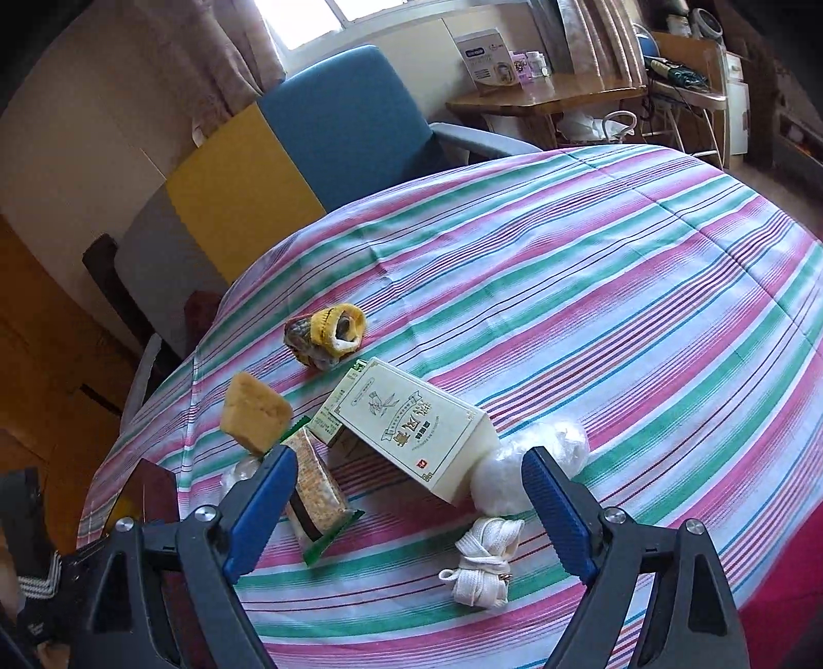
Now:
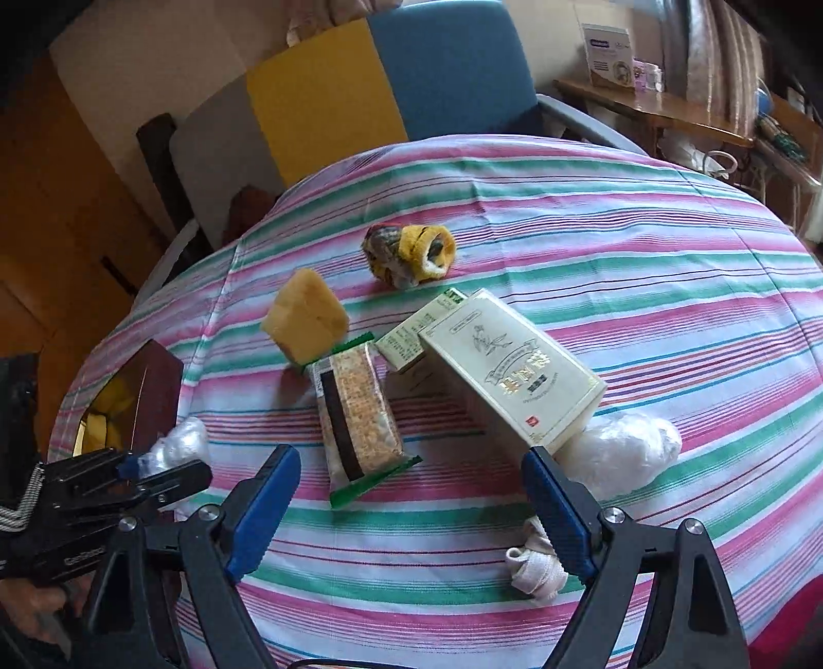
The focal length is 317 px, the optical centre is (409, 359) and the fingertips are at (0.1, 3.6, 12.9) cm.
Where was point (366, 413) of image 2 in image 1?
[312, 485]
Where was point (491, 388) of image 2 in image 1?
[387, 444]
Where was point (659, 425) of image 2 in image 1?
[557, 430]
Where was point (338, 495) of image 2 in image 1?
[308, 556]
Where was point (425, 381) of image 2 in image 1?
[356, 446]
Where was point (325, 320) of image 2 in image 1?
[269, 412]
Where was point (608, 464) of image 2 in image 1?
[509, 481]
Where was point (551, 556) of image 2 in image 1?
[478, 570]
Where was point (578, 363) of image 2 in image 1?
[457, 400]
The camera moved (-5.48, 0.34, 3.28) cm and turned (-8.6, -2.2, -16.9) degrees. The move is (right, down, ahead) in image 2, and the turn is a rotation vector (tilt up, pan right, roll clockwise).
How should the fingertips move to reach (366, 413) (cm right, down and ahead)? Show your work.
Match in image 1: (312, 485)
Lens distortion: too large to triangulate
Estimated depth ≈ 18.9 cm
Right of the camera = (x - centre x) * depth / focal length = (366 - 409) * 18.9 / 317 = -2.6 cm
Down from the camera = (y - centre y) * depth / focal length = (413 - 359) * 18.9 / 317 = 3.2 cm
Offset = (right, down, depth) - fingertips = (-2.6, 3.2, 18.9) - (0.1, 3.6, 12.9) = (-2.7, -0.4, 6.0) cm
Between the fingers? no
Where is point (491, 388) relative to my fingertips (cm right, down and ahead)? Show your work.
Match in image 1: (387, 444)
Lens distortion: small
Without the rotation = (387, 444) rotated by (8.6, 2.2, 16.9) degrees = (383, 387)
Parallax in x = 383 - 491 = -108 px
Pixels from centre = 383 - 409 = -26 px
Depth = (focal length * move right - pixels from centre * move ahead) / parallax = (317 * (-5.48) - (-26) * 3.28) / (-108) = (-1737.16 - (-85.28)) / (-108) = -1651.88 / (-108) = 15.3 cm
Right of the camera = (x - centre x) * depth / focal length = (491 - 409) * 15.3 / 317 = 4.0 cm
Down from the camera = (y - centre y) * depth / focal length = (388 - 359) * 15.3 / 317 = 1.4 cm
Offset = (right, down, depth) - fingertips = (4.0, 1.4, 15.3) - (0.1, 3.6, 12.9) = (3.9, -2.2, 2.4) cm
Between the fingers? no
